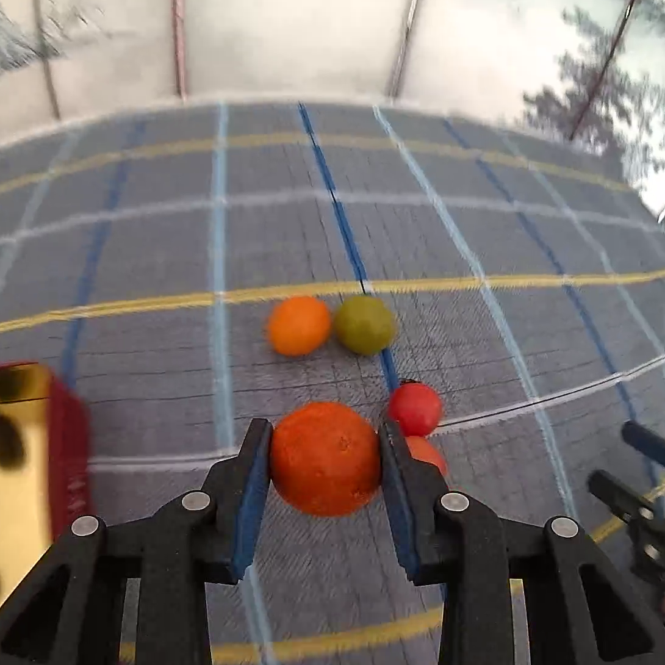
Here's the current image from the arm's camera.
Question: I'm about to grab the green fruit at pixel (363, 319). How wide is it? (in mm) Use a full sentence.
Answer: A gripper closing on the green fruit at pixel (363, 319) needs an opening of about 34 millimetres.

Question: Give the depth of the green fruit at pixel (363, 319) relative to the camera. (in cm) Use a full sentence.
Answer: In camera coordinates, the green fruit at pixel (363, 319) has a depth of 21.5 centimetres.

